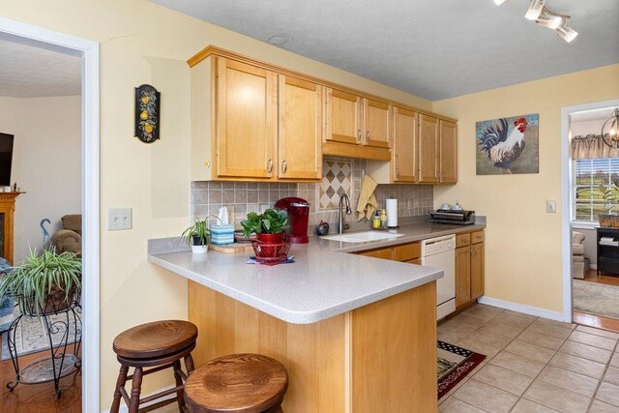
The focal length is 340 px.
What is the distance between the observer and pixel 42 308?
6.84 feet

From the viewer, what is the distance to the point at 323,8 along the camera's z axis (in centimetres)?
210

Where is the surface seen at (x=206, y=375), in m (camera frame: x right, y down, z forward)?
(-0.38, 0.63, 1.25)

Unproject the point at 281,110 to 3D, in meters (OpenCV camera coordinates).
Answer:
(-0.19, -0.65, 2.29)

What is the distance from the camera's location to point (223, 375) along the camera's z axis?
4.12ft

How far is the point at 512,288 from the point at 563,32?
8.67 ft

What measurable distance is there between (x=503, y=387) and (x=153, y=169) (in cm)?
264

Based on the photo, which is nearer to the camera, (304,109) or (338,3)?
(338,3)

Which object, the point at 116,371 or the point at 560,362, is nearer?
the point at 116,371

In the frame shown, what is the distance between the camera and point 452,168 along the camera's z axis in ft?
13.1

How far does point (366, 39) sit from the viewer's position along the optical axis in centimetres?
252

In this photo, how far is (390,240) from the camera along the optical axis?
2674 millimetres

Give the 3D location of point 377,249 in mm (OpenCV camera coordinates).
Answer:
(517, 323, 2562)

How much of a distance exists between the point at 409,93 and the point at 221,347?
3.36m

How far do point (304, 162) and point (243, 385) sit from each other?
158 centimetres

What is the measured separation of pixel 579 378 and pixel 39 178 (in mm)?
6990

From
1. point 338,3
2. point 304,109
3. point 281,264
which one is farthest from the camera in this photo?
point 304,109

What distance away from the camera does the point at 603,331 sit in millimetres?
3107

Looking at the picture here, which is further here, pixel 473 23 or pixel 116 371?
pixel 473 23

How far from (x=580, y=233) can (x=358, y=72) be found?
456cm

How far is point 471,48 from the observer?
2.71 m

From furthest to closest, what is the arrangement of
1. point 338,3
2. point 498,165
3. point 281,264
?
point 498,165 > point 338,3 > point 281,264

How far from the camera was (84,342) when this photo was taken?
184 centimetres
